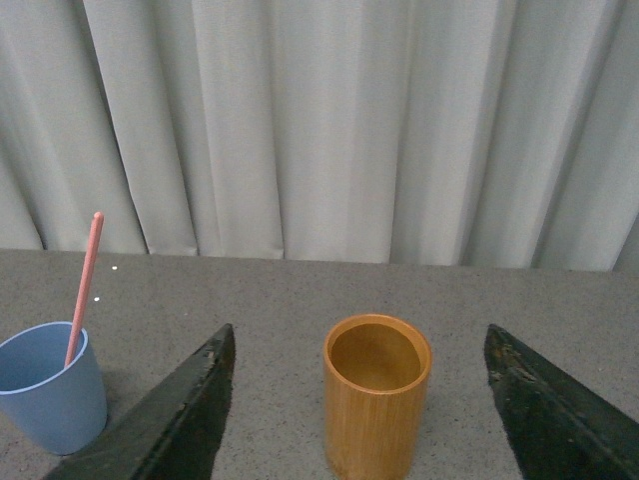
How far away from the viewer does the spot at (363,308) sit (meters)? Leave out the unit. 0.537
How far away from the viewer does the spot at (271,76) sit (meters)? Leave out the unit. 0.531
How far away from the viewer does the cup @ (49,385) sit (meters)? Leave out the unit. 0.315
How far away from the viewer does the holder @ (378,394) sit (meters)? Leave out the unit. 0.288
